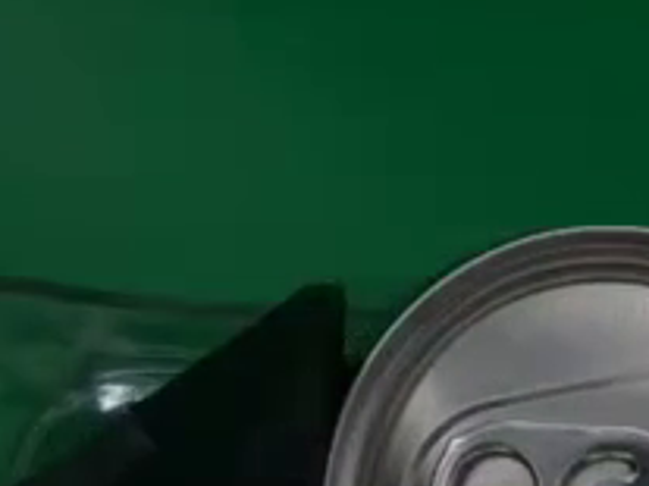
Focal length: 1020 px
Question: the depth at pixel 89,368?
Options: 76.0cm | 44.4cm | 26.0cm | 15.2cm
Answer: 26.0cm

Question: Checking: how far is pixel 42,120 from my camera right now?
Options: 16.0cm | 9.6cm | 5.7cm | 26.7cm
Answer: 26.7cm

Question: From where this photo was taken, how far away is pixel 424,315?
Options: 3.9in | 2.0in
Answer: 3.9in

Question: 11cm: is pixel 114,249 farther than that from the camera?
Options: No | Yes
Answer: Yes

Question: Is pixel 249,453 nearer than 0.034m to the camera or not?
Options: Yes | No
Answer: No

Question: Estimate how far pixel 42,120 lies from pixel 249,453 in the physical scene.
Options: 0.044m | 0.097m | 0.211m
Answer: 0.211m

